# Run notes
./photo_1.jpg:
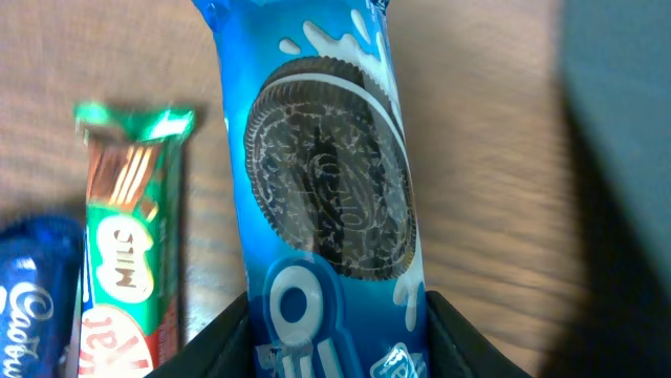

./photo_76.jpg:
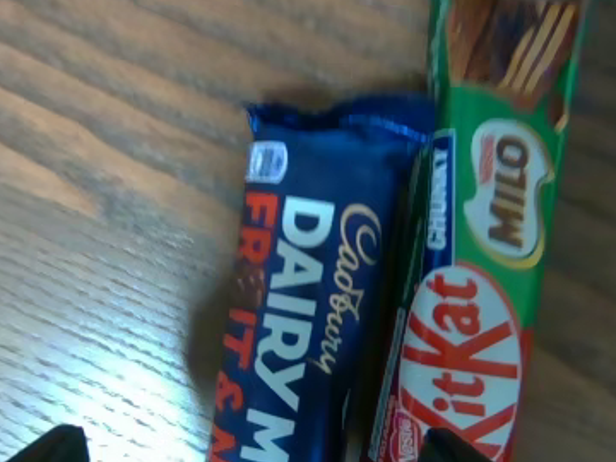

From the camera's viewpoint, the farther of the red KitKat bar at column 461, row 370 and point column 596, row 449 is point column 596, row 449.
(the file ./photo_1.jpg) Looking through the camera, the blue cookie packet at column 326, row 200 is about 75 millimetres away.
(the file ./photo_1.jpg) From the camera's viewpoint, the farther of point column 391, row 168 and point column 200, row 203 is point column 200, row 203.
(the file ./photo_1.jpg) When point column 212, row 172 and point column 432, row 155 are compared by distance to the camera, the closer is point column 212, row 172.
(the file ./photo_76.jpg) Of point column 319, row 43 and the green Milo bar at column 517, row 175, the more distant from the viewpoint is point column 319, row 43.
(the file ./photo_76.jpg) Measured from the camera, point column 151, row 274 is 128 millimetres away.
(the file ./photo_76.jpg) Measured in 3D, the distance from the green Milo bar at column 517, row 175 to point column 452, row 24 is 32 millimetres.
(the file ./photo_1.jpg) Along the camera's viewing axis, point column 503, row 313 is 157 millimetres out.
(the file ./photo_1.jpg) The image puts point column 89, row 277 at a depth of 106 millimetres.
